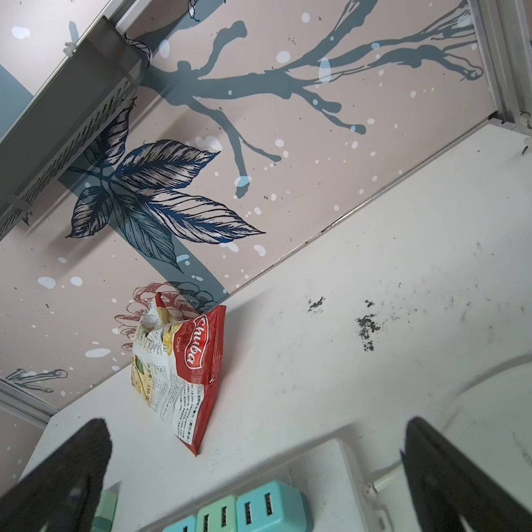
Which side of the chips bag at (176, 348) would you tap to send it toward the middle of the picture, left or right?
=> left
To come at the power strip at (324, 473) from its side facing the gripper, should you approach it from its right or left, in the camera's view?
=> left
